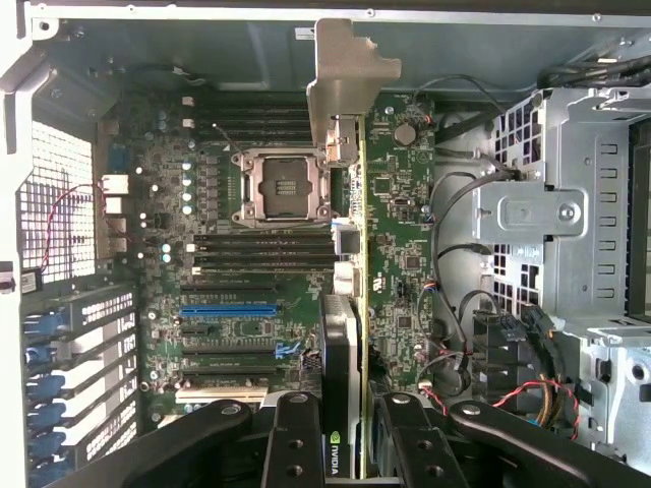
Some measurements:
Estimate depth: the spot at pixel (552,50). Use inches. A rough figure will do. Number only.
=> 11
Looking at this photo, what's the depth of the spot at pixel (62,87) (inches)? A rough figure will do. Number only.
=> 10
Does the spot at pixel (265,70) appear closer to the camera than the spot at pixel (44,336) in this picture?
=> nope
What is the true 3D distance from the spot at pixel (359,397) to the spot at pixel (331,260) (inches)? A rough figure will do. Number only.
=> 10
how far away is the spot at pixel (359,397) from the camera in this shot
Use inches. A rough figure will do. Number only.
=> 5
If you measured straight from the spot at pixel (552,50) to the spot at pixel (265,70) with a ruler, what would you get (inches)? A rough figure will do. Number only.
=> 9
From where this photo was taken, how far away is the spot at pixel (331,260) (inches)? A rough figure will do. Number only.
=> 15
